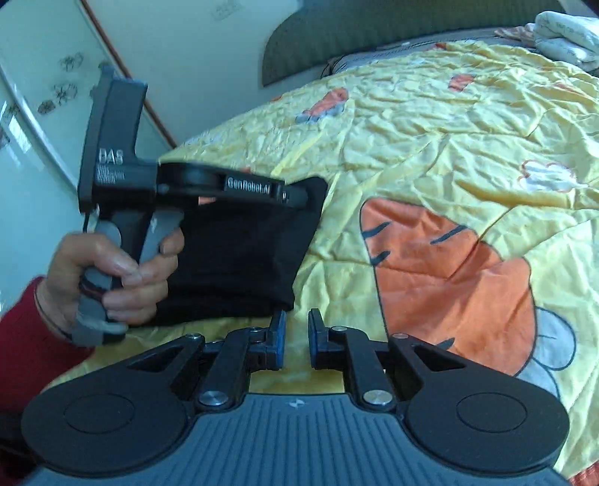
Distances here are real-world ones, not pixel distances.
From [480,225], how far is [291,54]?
1482 millimetres

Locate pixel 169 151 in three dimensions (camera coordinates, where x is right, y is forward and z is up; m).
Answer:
(-0.849, 1.646, 0.660)

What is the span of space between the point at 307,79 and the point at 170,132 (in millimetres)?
964

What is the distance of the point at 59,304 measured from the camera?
0.506ft

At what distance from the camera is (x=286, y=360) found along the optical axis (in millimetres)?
158

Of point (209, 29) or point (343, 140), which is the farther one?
point (209, 29)

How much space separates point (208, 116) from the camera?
1.55 m

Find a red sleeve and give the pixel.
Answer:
(26,337)

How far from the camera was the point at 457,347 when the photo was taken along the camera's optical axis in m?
0.12

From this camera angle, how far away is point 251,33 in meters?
1.17

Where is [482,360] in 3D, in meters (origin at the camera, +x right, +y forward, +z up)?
(0.092, 0.108, -0.055)

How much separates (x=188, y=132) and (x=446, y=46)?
5.188 feet

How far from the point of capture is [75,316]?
0.16 meters

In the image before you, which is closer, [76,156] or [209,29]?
[76,156]

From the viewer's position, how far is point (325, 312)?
0.17 meters

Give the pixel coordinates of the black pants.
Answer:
(240,258)

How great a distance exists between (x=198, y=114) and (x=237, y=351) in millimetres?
1815

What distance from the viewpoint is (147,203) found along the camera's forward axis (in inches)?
6.30
